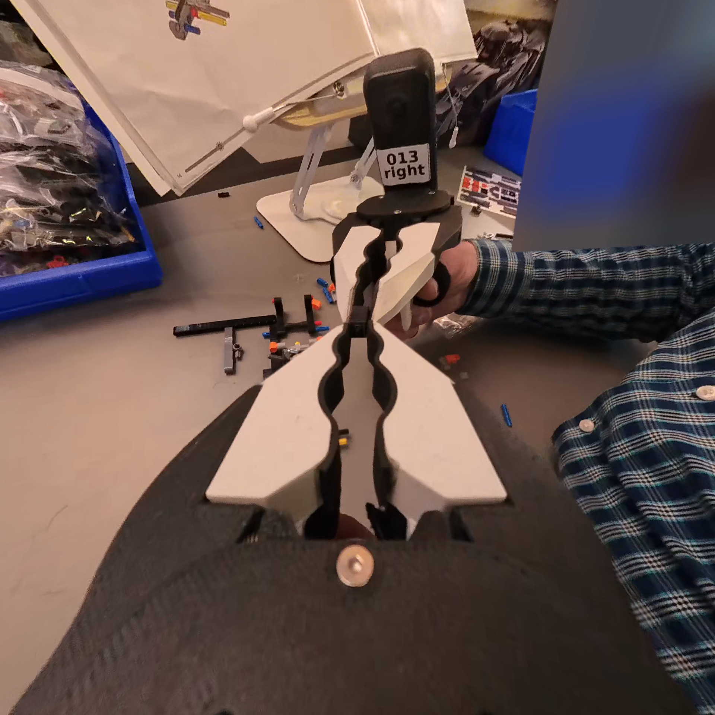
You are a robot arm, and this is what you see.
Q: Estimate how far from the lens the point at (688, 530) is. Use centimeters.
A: approximately 16.4cm
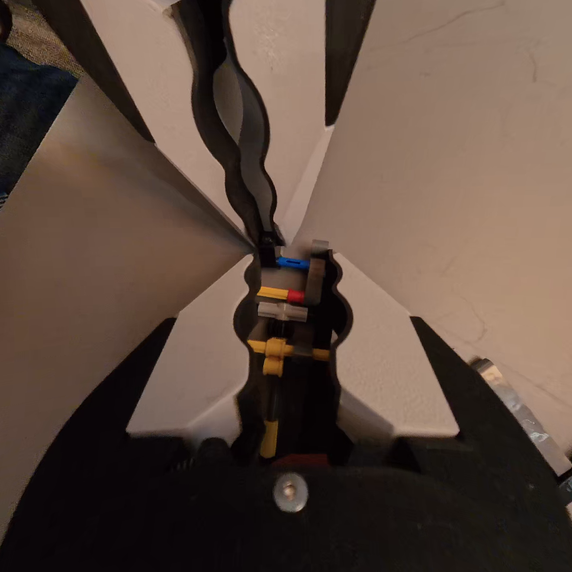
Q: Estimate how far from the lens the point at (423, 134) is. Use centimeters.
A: approximately 15.6cm
